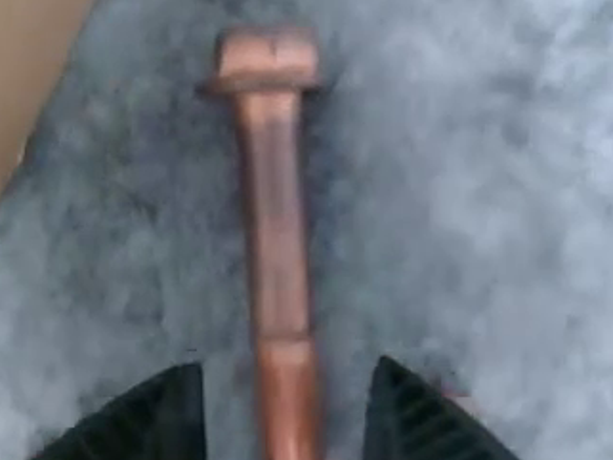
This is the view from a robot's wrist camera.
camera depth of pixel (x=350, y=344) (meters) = 0.136
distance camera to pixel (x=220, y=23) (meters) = 0.139
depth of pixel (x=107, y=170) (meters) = 0.141
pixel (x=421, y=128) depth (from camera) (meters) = 0.135
